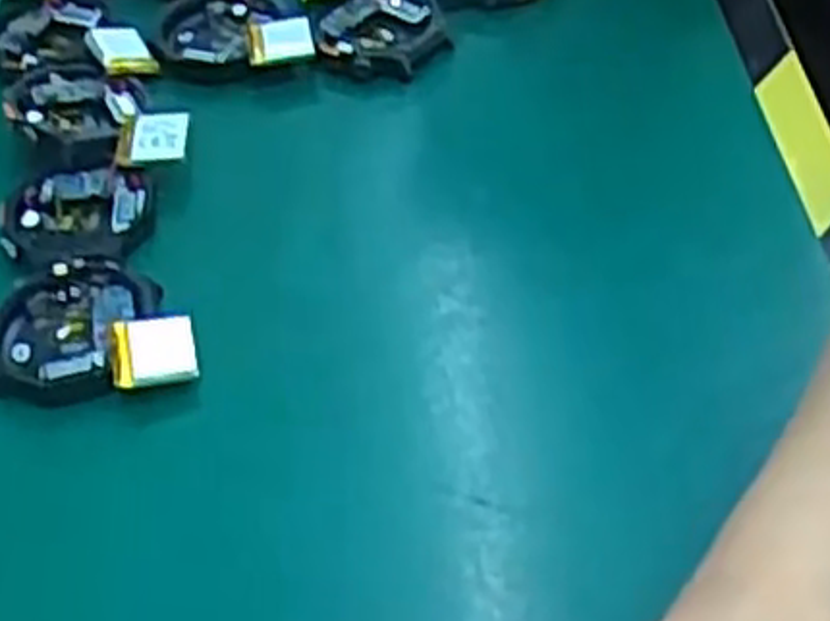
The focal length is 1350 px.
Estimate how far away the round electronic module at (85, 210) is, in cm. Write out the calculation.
Edge pixels: (0, 223), (154, 208)
Real size ≈ 5.1 cm
Size in the image = √((154 - 0)² + (223 - 208)²) = 155 px
Depth = focal length × real size / size in the image = 1350 × 5.1 / 155 = 44.4 cm
